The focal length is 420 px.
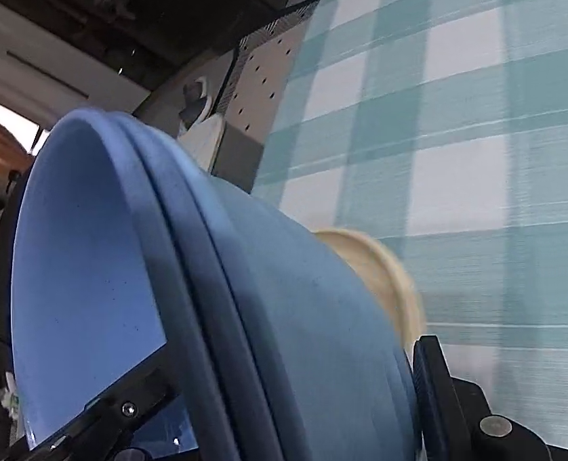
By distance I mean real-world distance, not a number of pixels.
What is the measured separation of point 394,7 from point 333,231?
27.1cm

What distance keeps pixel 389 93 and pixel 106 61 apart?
104.19 inches

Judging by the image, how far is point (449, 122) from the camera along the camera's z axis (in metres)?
0.289

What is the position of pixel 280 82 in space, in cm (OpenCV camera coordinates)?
(-2.6, -53.8, 146.3)

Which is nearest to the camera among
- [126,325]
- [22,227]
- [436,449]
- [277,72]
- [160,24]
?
[436,449]

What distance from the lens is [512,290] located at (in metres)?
0.211

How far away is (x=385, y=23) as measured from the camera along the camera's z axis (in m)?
0.400

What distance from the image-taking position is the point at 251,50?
180.4 cm

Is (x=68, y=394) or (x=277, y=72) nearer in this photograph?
(x=68, y=394)

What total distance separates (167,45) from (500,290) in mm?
2378

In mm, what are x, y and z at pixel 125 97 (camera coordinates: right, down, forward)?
(-1171, -936, 2737)

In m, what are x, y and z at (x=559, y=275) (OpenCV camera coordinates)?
(0.150, 0.024, 0.192)

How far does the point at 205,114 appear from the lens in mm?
1826

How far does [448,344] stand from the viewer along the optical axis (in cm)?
22.9

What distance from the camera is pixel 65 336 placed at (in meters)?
0.150

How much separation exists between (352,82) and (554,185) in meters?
0.240

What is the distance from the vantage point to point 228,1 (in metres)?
1.722

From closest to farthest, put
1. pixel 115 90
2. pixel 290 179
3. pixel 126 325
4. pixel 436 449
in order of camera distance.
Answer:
pixel 436 449, pixel 126 325, pixel 290 179, pixel 115 90

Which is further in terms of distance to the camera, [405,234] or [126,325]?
[405,234]

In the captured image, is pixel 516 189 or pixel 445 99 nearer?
pixel 516 189

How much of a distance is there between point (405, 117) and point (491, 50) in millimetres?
93

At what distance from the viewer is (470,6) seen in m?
0.318

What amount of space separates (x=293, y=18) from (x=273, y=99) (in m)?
0.496
